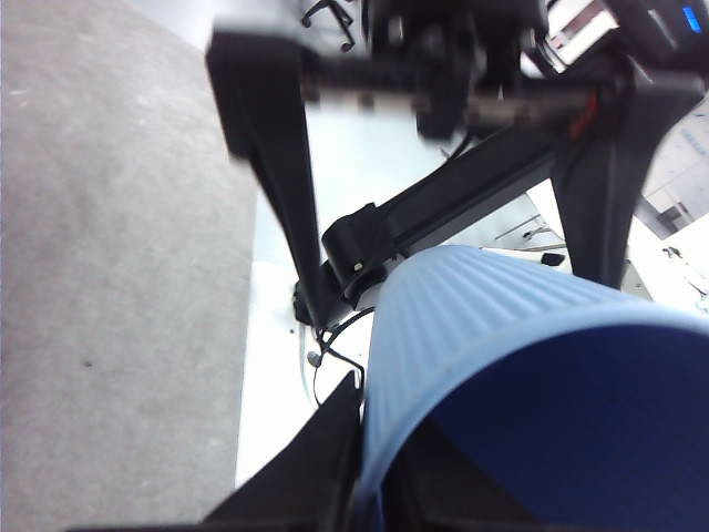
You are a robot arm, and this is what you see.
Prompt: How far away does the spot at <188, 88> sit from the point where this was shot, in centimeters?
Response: 69 centimeters

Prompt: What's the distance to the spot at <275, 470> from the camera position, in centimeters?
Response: 8 centimeters

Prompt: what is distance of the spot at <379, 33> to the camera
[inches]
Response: 7 inches

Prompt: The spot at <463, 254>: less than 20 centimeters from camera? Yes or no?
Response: yes

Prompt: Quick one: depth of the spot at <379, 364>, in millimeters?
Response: 109 millimeters

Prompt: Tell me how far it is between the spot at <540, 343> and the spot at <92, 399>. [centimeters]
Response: 33 centimeters

